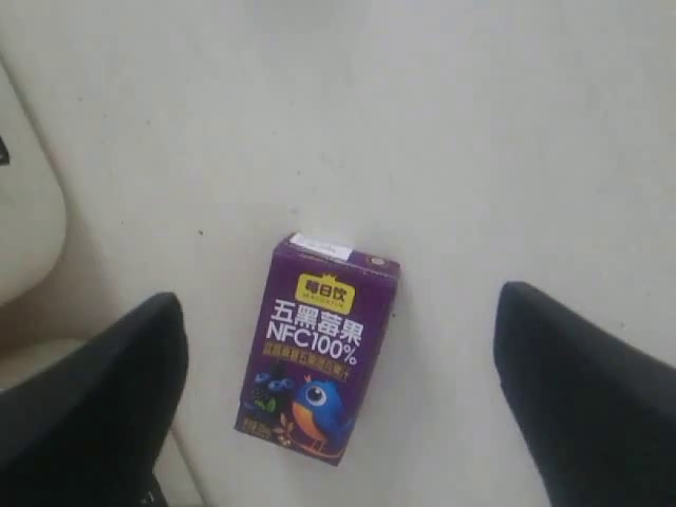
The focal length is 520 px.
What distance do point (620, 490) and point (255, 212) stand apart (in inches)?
7.66

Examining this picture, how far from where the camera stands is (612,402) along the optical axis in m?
0.078

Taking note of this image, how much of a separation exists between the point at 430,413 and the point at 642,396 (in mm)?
179

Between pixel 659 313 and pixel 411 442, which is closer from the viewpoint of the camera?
pixel 659 313

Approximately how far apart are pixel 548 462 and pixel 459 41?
165 millimetres

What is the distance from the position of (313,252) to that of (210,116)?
3.16 inches

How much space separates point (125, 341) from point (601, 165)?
0.185 metres

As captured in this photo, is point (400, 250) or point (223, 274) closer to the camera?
point (400, 250)

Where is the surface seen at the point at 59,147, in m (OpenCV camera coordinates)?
(-0.134, -0.040, 0.255)

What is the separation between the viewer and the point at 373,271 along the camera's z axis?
0.206 m

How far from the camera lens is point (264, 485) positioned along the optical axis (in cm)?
27.5

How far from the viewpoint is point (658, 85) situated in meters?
0.195

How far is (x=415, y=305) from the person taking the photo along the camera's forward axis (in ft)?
0.771

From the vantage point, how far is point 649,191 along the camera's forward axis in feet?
0.670

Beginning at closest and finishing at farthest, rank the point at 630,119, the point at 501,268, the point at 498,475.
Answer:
the point at 630,119
the point at 501,268
the point at 498,475

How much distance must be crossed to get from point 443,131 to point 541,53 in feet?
0.151

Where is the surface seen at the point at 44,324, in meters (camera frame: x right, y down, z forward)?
(-0.155, 0.051, 0.281)

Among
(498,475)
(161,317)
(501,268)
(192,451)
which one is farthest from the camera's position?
(192,451)

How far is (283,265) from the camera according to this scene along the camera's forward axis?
0.684 ft

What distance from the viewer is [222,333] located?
10.19 inches

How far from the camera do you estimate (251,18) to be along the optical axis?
221 mm

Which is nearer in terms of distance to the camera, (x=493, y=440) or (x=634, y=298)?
(x=634, y=298)

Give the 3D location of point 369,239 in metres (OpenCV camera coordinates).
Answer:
(0.015, 0.004, 0.232)
